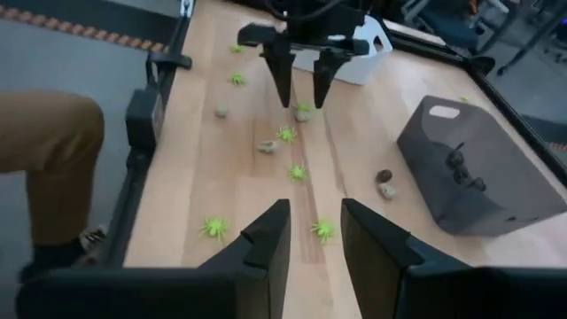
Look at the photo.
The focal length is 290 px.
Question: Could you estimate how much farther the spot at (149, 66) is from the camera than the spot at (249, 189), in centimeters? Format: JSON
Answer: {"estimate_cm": 9.0}

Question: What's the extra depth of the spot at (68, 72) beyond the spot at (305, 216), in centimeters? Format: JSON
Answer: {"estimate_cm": 110.0}

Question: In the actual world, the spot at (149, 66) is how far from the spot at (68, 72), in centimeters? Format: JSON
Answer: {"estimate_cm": 138.1}

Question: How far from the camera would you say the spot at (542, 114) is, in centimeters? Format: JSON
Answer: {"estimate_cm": 307.5}

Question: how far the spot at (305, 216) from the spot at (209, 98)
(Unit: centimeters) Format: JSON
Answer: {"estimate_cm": 21.1}

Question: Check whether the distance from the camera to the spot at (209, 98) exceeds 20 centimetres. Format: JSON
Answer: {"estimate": true}

